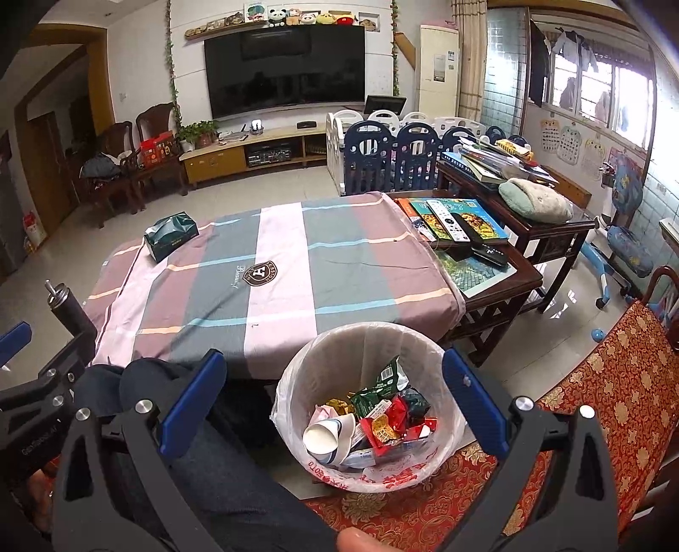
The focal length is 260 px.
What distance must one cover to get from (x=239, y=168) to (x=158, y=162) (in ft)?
2.903

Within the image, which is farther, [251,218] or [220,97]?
[220,97]

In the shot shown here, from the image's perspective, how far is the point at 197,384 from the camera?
0.292ft

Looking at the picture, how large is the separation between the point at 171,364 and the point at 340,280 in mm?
385

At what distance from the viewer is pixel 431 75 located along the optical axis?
2045 mm

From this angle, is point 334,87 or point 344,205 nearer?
point 344,205

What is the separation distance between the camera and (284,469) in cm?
61.1

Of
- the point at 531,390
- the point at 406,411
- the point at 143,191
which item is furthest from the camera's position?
the point at 143,191

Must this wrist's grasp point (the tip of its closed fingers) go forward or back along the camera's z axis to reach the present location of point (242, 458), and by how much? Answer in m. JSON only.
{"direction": "forward", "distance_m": 0.148}

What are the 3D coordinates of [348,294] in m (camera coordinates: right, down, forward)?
(0.023, 0.038, 0.526)

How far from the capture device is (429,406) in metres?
0.408

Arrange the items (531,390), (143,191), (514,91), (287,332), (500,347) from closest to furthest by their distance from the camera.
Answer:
(287,332) → (531,390) → (500,347) → (514,91) → (143,191)

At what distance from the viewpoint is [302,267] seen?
593 mm

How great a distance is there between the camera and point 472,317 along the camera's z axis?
755 mm

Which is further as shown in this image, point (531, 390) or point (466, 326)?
point (531, 390)

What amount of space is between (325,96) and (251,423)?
2.961 metres

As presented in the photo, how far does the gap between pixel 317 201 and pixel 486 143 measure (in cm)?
68.0

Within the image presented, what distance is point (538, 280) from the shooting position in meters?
0.546

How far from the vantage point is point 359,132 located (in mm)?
1589

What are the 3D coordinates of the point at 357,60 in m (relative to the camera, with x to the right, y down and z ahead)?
(0.228, -2.360, 2.131)

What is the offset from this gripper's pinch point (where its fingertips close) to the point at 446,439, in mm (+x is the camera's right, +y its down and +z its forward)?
(160, 202, 174)

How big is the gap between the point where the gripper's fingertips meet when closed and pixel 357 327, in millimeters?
329

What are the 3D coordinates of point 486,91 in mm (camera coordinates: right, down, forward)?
(1783, -2199, 2139)

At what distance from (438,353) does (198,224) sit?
802mm

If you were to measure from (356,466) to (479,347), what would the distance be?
0.692m

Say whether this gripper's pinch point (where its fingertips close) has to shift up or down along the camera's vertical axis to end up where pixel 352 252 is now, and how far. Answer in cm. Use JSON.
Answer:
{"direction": "up", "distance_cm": 9.2}

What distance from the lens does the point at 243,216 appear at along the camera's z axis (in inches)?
31.07
